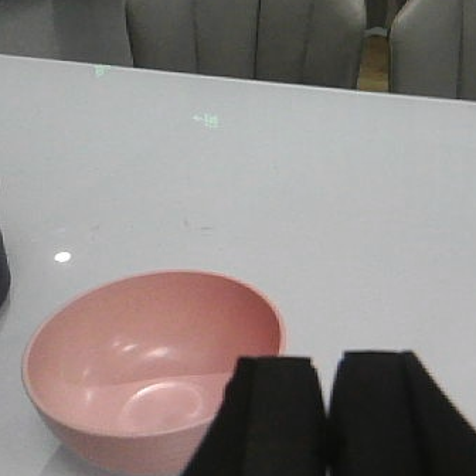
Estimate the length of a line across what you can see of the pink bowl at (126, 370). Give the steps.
Real size: about 13.0 cm
Edge pixels: (68, 447), (216, 275)
Apparent size = sqrt((216 - 68)^2 + (447 - 275)^2) = 227 px
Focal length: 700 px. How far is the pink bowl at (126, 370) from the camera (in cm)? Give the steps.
Depth = focal length * real size / apparent size = 700 * 13.0 / 227 = 40.1 cm
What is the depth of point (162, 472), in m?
0.33
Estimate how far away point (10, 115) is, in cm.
81.0
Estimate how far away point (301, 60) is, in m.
1.35
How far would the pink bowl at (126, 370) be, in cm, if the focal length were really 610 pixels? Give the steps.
Depth = focal length * real size / apparent size = 610 * 13.0 / 227 = 34.9 cm
